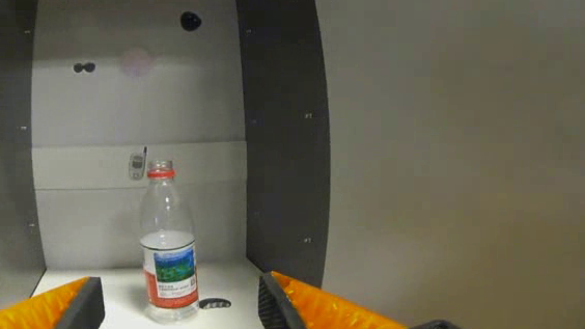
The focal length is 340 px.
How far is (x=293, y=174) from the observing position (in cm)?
42.2

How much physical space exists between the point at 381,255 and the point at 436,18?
207mm

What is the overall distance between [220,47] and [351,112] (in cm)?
35.3

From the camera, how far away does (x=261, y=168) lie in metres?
0.52

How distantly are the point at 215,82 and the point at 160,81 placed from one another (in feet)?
0.32

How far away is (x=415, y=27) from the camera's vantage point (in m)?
0.21

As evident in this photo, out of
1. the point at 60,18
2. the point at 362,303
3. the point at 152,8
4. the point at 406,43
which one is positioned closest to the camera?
the point at 406,43

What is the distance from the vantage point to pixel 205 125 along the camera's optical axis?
540 mm

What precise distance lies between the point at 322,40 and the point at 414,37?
0.427 ft

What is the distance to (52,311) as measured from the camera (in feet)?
0.31

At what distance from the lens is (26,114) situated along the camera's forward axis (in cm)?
36.6

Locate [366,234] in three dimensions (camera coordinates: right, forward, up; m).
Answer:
(0.069, 0.289, -0.070)

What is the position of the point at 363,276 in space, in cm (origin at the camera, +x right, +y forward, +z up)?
(7.3, 29.1, -11.6)

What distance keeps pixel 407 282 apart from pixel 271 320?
150mm

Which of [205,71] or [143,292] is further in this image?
[205,71]

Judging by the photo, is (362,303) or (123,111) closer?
(362,303)

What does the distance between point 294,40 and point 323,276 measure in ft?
1.01

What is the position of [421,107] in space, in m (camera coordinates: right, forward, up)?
(0.095, 0.224, 0.041)

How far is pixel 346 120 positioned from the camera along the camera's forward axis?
30.7cm

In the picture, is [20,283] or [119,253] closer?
[20,283]

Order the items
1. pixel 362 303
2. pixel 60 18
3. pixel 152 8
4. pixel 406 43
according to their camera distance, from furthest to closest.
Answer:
pixel 152 8, pixel 60 18, pixel 362 303, pixel 406 43

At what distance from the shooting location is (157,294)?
0.34m

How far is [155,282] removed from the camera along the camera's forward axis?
333 mm
